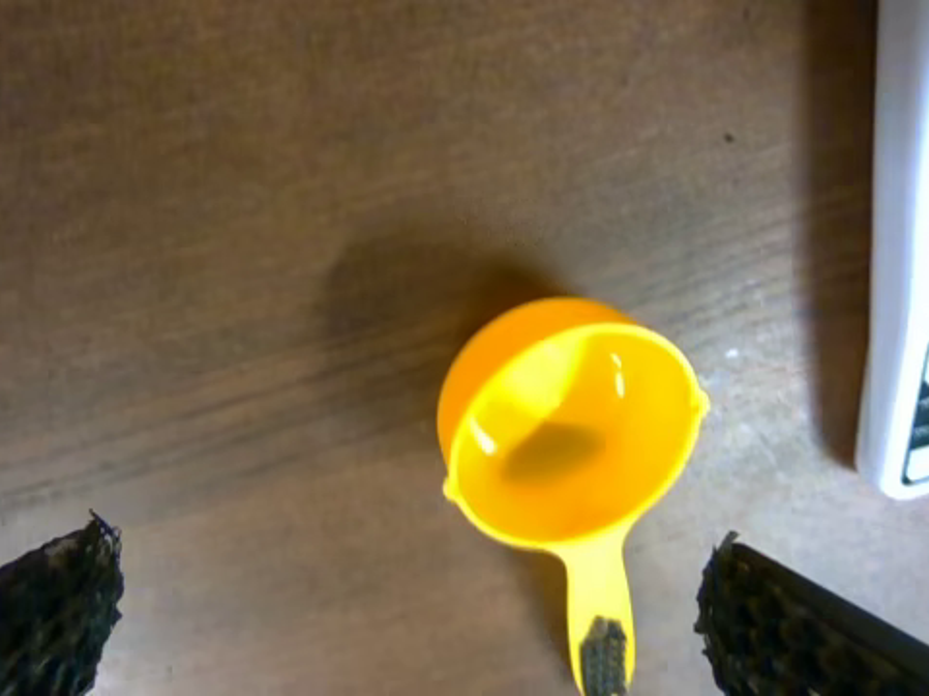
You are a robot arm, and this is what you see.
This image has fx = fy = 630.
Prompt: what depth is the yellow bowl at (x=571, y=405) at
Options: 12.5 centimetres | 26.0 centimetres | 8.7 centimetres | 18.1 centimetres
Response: 18.1 centimetres

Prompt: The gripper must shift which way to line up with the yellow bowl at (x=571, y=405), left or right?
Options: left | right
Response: right

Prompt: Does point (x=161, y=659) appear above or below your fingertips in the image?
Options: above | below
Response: below

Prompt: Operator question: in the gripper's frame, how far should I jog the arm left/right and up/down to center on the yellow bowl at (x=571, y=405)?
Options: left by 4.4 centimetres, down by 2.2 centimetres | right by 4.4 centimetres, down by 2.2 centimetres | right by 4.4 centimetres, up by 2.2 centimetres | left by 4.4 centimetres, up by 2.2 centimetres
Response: right by 4.4 centimetres, down by 2.2 centimetres

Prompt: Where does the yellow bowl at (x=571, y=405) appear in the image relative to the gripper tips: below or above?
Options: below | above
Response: above

